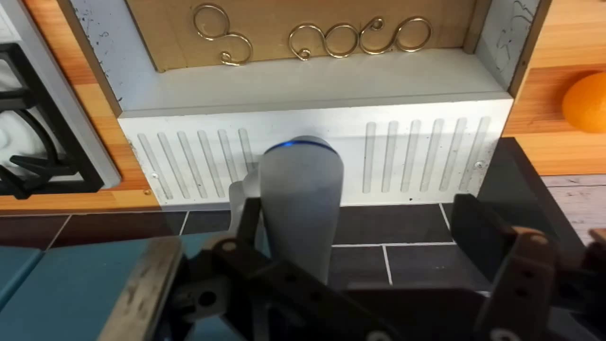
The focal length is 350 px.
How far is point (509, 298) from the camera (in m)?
0.081
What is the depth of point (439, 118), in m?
0.291
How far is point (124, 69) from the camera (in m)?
0.328
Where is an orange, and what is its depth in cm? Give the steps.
Location: (583, 102)
Edges: (583, 78), (583, 130)
Size in the image = 130 - 78 = 52 px
Real size ≈ 3.7 cm
Distance from the camera = focal length × real size / size in the image = 350 × 3.7 / 52 = 24.9 cm
